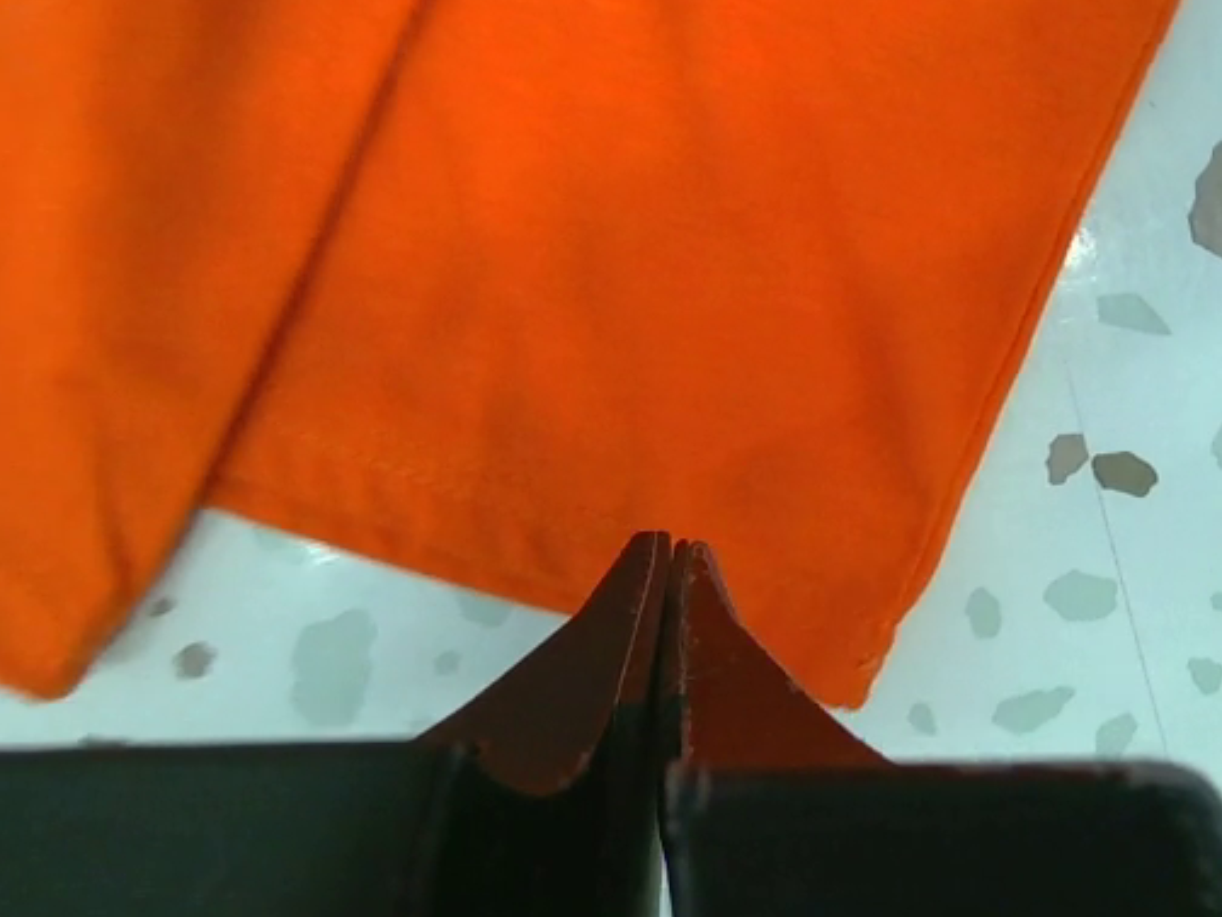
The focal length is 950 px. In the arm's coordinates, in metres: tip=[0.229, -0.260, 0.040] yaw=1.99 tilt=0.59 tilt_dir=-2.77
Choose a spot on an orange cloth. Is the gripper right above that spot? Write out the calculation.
Orange cloth: at (469, 197)
Spot straight below the gripper: (672, 493)
Gap right in the image ≈ -0.034 m
Gap up in the image ≈ 0.054 m
Image right, in the arm's axes = (cos(yaw), sin(yaw)) = (cos(1.99), sin(1.99)) = (-0.407, 0.913)
Image up, in the arm's axes = (-sin(yaw), cos(yaw)) = (-0.913, -0.407)
Move = gap right × image right + gap up × image up = -0.034 × (-0.407, 0.913) + 0.054 × (-0.913, -0.407) = (-0.035, -0.053) m
Goal = tip + move = (0.229, -0.260) + (-0.035, -0.053) = (0.194, -0.313) m
Length of the move = √((-0.035)² + (-0.053)²) = 0.064 m
Lined up (within 0.02 m)? 0.064 ≥ 0.02, so no
